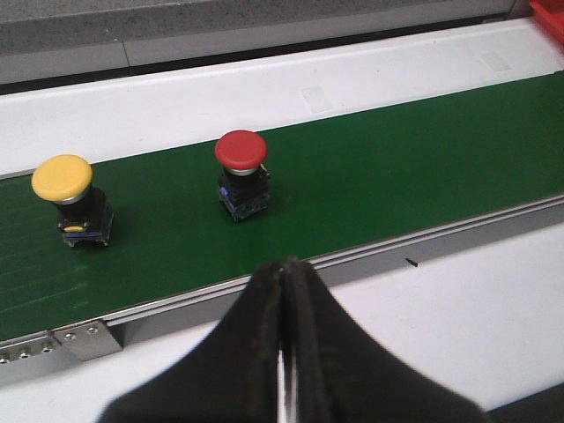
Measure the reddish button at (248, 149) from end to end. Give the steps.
Actual size ≈ 3.8 cm
Opposite edges: (215, 149), (267, 149)
Size in pixels = 267 - 215 = 52 px
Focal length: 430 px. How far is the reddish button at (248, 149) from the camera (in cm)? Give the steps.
Distance = focal length * actual size / size in pixels = 430 * 3.8 / 52 = 31.4 cm
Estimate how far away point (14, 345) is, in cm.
29.9
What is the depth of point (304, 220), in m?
0.370
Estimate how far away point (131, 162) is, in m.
0.398
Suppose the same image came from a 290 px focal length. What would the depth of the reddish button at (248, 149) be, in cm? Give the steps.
Distance = focal length * actual size / size in pixels = 290 * 3.8 / 52 = 21.2 cm
